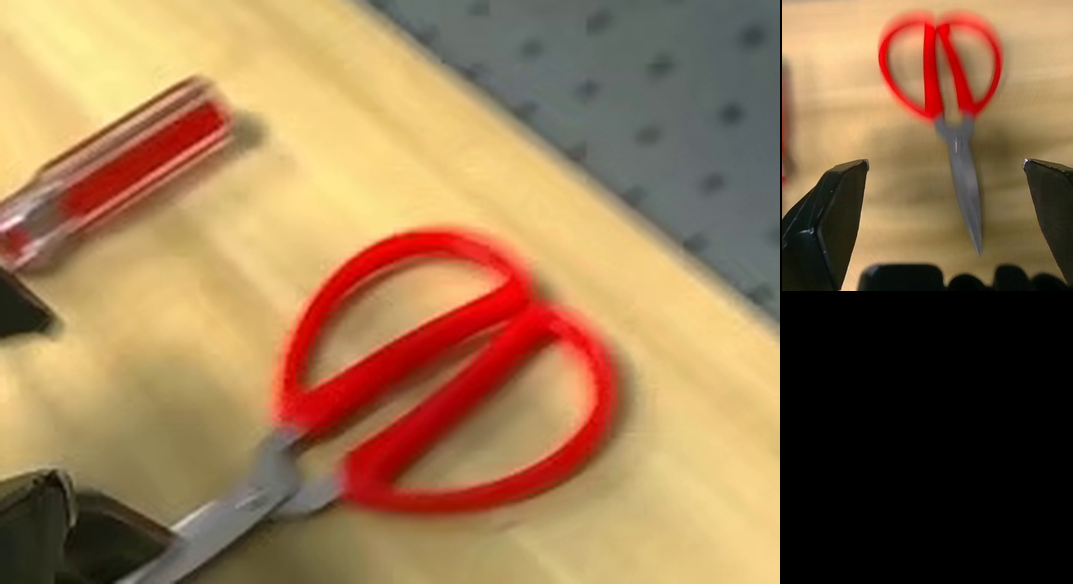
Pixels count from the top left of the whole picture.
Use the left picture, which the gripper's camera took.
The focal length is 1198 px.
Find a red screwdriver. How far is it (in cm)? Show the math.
Location: (110, 176)
Opposite edges: (83, 142), (126, 209)
Span in pixels = sqrt((126 - 83)^2 + (209 - 142)^2) = 80 px
True span: about 2.4 cm
Depth = focal length * true span / span in pixels = 1198 * 2.4 / 80 = 35.9 cm
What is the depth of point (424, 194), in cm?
36.4
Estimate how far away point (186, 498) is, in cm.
31.2
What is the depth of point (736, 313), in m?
0.33
